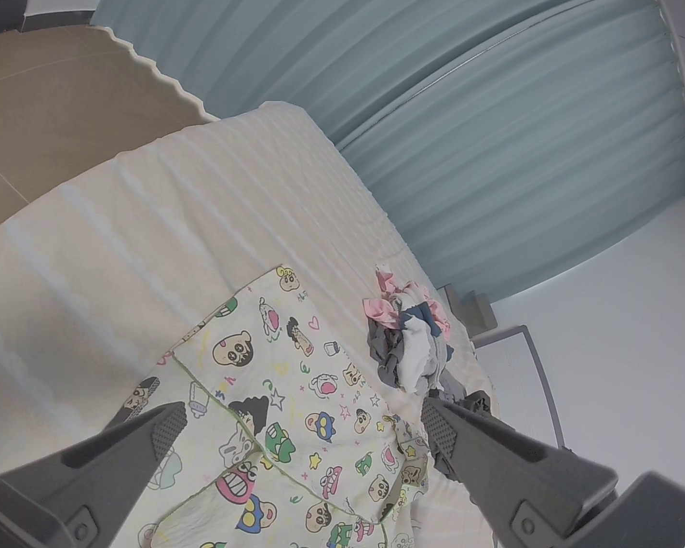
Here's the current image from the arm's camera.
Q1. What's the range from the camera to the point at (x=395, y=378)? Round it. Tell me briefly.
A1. Close to 56 cm.

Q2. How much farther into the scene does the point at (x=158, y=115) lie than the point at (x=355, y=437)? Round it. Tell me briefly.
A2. About 46 cm.

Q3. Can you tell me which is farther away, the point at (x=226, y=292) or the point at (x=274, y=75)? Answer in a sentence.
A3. The point at (x=274, y=75) is further.

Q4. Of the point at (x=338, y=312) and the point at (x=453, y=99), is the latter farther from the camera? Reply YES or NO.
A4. YES

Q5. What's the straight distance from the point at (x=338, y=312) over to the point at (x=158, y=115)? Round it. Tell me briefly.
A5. Around 117 cm.

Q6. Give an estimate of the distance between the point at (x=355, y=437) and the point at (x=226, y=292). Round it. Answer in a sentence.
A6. My estimate is 30 cm.

